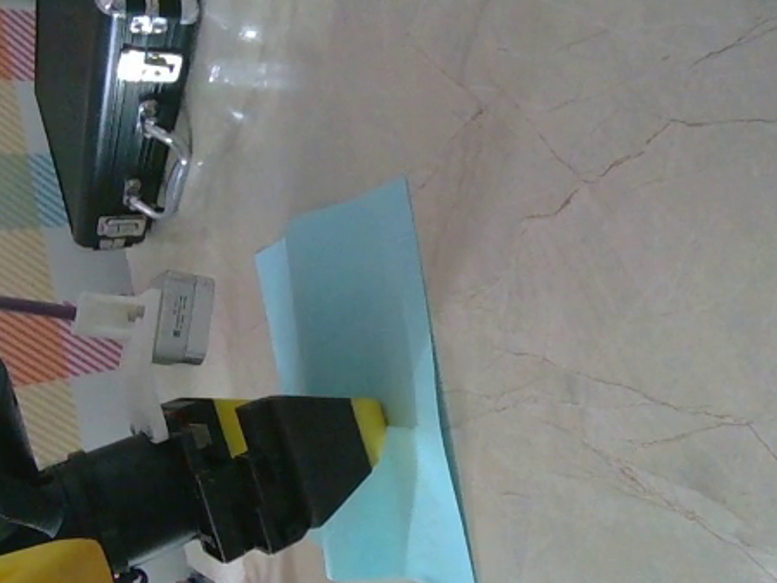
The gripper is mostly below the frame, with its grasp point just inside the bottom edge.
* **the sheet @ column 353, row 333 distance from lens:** 36.1 cm.
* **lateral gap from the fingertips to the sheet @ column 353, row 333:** 4.6 cm left.
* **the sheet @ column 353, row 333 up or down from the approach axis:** Down.
